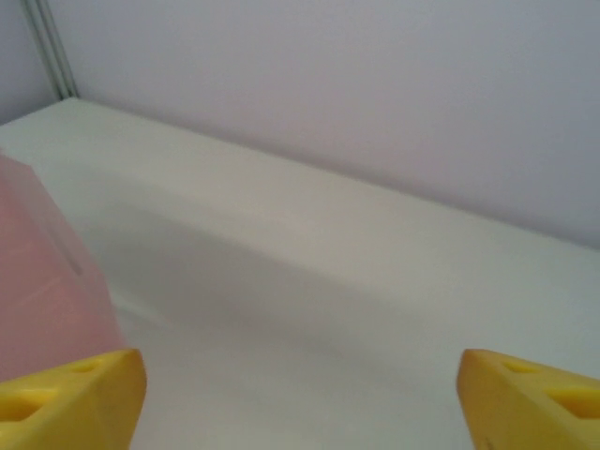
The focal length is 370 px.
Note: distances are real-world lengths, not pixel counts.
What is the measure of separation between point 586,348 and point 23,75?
3.428ft

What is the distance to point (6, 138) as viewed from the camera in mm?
666

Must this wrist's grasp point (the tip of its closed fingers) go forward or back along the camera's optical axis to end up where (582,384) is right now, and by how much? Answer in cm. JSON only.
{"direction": "back", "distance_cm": 2.2}

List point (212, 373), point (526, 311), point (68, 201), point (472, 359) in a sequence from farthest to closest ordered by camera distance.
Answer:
point (68, 201) → point (526, 311) → point (212, 373) → point (472, 359)

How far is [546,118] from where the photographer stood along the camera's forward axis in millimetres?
502

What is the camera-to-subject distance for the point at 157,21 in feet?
2.15

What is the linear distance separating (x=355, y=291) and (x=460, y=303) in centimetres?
12.9

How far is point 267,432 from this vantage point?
0.33 m

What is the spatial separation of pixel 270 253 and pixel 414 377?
9.04 inches

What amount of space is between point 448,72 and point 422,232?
23.1 centimetres

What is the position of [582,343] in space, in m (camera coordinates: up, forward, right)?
(-0.135, 0.411, 0.319)

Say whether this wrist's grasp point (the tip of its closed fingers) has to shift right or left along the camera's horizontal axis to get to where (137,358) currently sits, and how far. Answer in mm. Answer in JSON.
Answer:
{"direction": "left", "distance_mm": 42}

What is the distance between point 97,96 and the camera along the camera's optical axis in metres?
0.84

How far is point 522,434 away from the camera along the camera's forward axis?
0.07 meters

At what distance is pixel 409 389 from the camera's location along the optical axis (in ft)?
1.19

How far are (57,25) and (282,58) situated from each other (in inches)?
20.37

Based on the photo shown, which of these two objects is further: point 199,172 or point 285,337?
point 199,172

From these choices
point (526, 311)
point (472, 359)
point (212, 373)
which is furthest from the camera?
point (526, 311)

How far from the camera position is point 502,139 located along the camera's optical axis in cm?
54.1

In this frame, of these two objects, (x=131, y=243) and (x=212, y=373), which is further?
(x=131, y=243)

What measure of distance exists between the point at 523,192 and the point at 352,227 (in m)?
0.29

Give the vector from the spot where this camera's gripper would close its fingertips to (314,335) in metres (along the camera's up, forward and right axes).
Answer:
(-0.087, 0.311, 0.013)

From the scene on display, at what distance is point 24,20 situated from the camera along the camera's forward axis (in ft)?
2.32

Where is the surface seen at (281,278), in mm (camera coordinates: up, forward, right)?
(-68, 461, -25)

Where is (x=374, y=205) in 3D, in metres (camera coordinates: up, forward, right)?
(0.030, 0.580, 0.115)

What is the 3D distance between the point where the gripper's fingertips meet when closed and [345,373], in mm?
306

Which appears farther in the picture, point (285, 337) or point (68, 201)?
point (68, 201)
